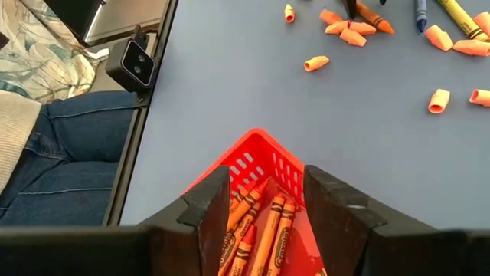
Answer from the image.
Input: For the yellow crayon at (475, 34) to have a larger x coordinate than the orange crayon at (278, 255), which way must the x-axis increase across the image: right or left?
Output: right
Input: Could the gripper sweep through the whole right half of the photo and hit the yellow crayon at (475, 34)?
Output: yes
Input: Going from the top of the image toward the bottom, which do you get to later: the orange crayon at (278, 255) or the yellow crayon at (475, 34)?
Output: the orange crayon
